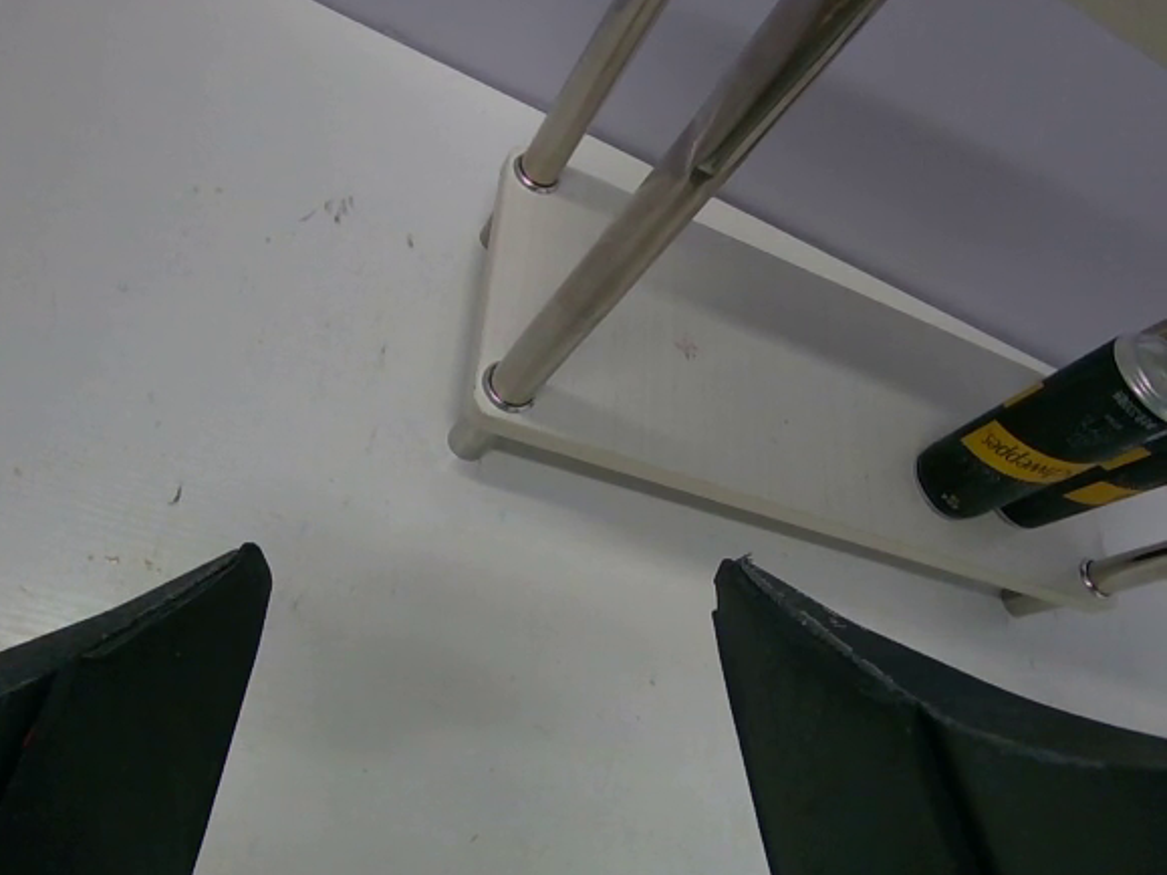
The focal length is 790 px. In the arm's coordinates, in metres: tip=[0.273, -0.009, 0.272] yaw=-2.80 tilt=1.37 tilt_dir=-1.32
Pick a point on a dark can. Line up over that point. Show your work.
Dark can: at (1097, 408)
Going straight down, the gripper lands at: (276, 747)
Offset right in the image ≈ 0.372 m
Offset up in the image ≈ 0.174 m
Image right, in the arm's axes = (cos(yaw), sin(yaw)) = (cos(-2.80), sin(-2.80)) = (-0.942, -0.335)
Image up, in the arm's axes = (-sin(yaw), cos(yaw)) = (0.335, -0.942)
Move = offset right * image right + offset up * image up = 0.372 * (-0.942, -0.335) + 0.174 * (0.335, -0.942) = (-0.292, -0.289) m
Target = tip + move = (0.273, -0.009) + (-0.292, -0.289) = (-0.019, -0.298) m
Length of the move = sqrt((-0.292)^2 + (-0.289)^2) = 0.411 m
Lined up before moving (within 0.02 m)? 0.411 >= 0.02, so no
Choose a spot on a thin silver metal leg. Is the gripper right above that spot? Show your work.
Thin silver metal leg: at (811, 25)
Going straight down, the gripper lands at: (276, 747)
Offset right in the image ≈ 0.079 m
Offset up in the image ≈ 0.165 m
Image right, in the arm's axes = (cos(yaw), sin(yaw)) = (cos(-2.80), sin(-2.80)) = (-0.942, -0.335)
Image up, in the arm's axes = (-sin(yaw), cos(yaw)) = (0.335, -0.942)
Move = offset right * image right + offset up * image up = 0.079 * (-0.942, -0.335) + 0.165 * (0.335, -0.942) = (-0.019, -0.182) m
Target = tip + move = (0.273, -0.009) + (-0.019, -0.182) = (0.254, -0.191) m
Length of the move = sqrt((-0.019)^2 + (-0.182)^2) = 0.183 m
Lined up (within 0.02 m)? 0.183 >= 0.02, so no
